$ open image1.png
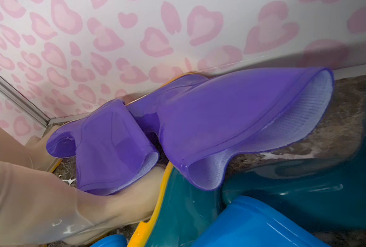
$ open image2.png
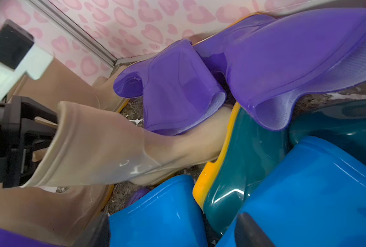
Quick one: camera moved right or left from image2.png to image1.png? Right
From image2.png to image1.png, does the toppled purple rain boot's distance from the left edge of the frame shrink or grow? Shrink
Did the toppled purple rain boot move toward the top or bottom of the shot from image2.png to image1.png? Bottom
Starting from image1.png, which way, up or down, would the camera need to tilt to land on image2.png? Down
